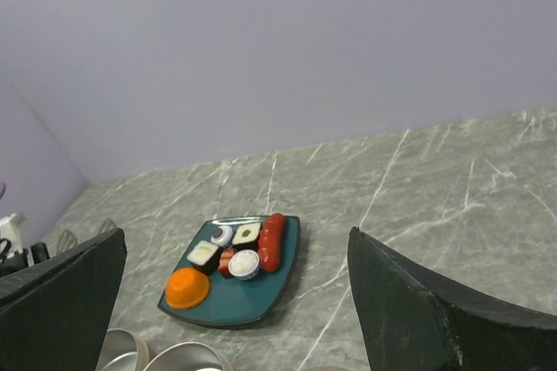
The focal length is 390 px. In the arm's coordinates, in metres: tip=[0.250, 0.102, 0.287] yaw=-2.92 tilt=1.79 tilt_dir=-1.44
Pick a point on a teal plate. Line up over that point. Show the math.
Teal plate: pixel (240, 302)
Going straight down, the gripper lands: below the image
Error right in the image ≈ -0.128 m
Error up in the image ≈ 0.202 m
Image right, in the arm's axes = (cos(yaw), sin(yaw)) = (cos(-2.92), sin(-2.92)) = (-0.976, -0.220)
Image up, in the arm's axes = (-sin(yaw), cos(yaw)) = (0.220, -0.976)
Move = error right × image right + error up × image up = -0.128 × (-0.976, -0.220) + 0.202 × (0.220, -0.976) = (0.169, -0.169) m
Target = tip + move = (0.250, 0.102) + (0.169, -0.169) = (0.419, -0.067) m
Distance to move = √(0.169² + (-0.169)²) = 0.239 m
Lined up to begin with (within 0.02 m)? 0.239 ≥ 0.02, so no
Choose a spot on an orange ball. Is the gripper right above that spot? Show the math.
Orange ball: pixel (186, 287)
Going straight down, the gripper lands: below the image
Error right in the image ≈ -0.195 m
Error up in the image ≈ 0.225 m
Image right, in the arm's axes = (cos(yaw), sin(yaw)) = (cos(-2.92), sin(-2.92)) = (-0.976, -0.220)
Image up, in the arm's axes = (-sin(yaw), cos(yaw)) = (0.220, -0.976)
Move = error right × image right + error up × image up = -0.195 × (-0.976, -0.220) + 0.225 × (0.220, -0.976) = (0.240, -0.177) m
Target = tip + move = (0.250, 0.102) + (0.240, -0.177) = (0.490, -0.075) m
Distance to move = √(0.240² + (-0.177)²) = 0.298 m
Lined up (within 0.02 m)? 0.298 ≥ 0.02, so no
